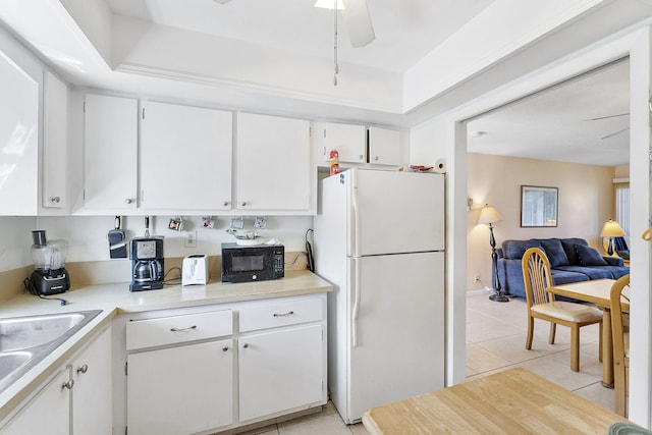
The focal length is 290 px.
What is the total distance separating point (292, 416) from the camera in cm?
198

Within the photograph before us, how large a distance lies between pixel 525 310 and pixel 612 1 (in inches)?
168

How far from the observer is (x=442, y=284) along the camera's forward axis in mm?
2139

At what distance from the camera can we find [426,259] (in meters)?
2.07

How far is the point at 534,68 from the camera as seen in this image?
1.56 meters

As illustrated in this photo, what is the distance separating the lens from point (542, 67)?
153cm

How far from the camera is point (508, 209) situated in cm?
521

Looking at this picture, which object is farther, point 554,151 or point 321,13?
point 554,151

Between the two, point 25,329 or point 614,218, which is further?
point 614,218

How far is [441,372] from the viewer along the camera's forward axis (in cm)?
216

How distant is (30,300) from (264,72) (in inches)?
75.2

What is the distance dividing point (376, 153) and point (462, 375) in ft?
6.04

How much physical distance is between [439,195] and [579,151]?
4.45 metres

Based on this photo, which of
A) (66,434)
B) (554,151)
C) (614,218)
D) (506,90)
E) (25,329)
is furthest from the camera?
(614,218)

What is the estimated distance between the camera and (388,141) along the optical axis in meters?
2.49

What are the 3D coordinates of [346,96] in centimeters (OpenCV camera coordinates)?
(15, -85, 205)

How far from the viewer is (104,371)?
1485mm

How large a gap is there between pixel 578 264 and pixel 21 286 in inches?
282

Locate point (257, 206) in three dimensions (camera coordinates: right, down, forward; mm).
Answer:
(-501, -82, 2135)

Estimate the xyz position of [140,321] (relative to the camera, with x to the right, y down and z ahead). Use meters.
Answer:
(-1.01, 0.56, 1.59)

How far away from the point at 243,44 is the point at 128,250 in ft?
5.20

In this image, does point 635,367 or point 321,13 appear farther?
point 321,13

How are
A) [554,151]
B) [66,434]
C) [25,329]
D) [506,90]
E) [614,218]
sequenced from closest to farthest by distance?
[66,434]
[25,329]
[506,90]
[554,151]
[614,218]
